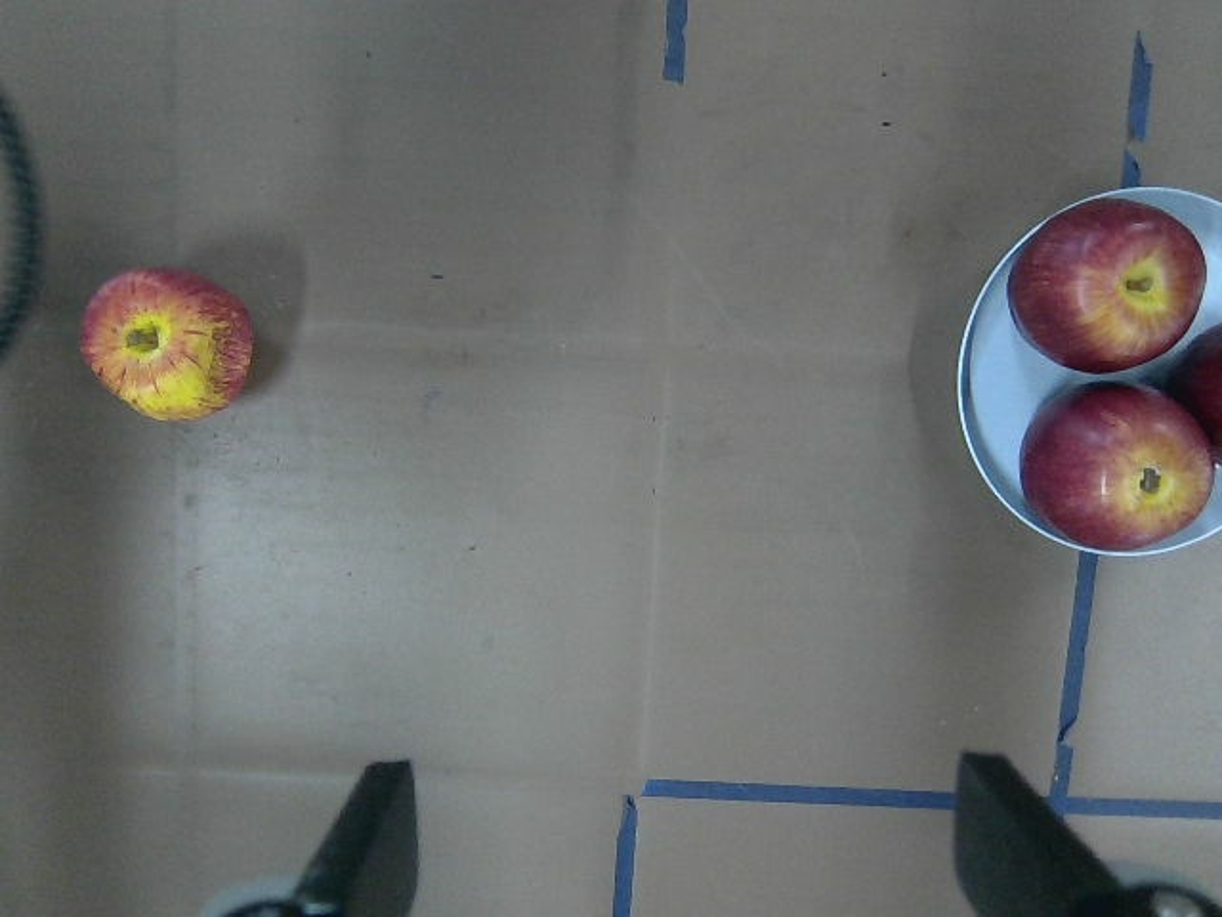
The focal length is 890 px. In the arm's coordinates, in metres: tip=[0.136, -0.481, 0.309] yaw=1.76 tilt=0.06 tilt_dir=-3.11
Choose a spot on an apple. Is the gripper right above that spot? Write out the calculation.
Apple: pixel (1104, 287)
Where the gripper would land: (634, 537)
Error right in the picture ≈ 0.205 m
Error up in the picture ≈ 0.117 m
Picture right, in the arm's axes = (cos(yaw), sin(yaw)) = (cos(1.76), sin(1.76)) = (-0.188, 0.982)
Picture up, in the arm's axes = (-sin(yaw), cos(yaw)) = (-0.982, -0.188)
Move = error right × picture right + error up × picture up = 0.205 × (-0.188, 0.982) + 0.117 × (-0.982, -0.188) = (-0.153, 0.179) m
New position = tip + move = (0.136, -0.481) + (-0.153, 0.179) = (-0.017, -0.302) m
Length of the move = √((-0.153)² + 0.179²) = 0.235 m
Lined up (within 0.02 m)? 0.235 ≥ 0.02, so no
